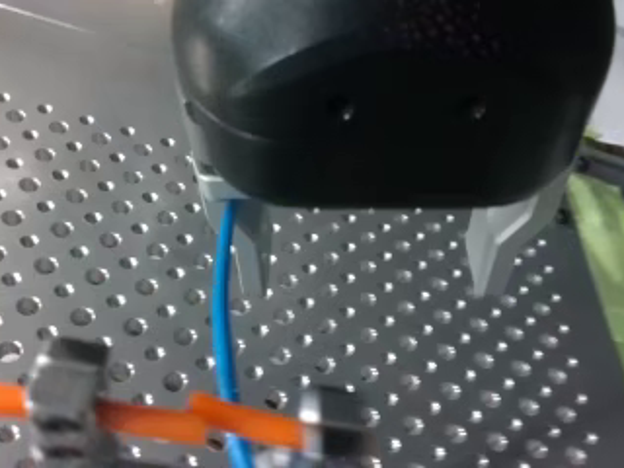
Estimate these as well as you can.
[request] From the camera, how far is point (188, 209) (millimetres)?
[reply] Roughly 290 mm from the viewpoint.
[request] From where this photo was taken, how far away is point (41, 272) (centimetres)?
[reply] It's 24.7 cm away.
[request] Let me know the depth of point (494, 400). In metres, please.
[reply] Estimated at 0.271 m.
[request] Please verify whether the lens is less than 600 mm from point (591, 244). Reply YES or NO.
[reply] YES
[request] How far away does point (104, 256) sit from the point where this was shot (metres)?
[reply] Roughly 0.256 m.
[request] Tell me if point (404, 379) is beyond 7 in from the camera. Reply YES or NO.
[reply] YES
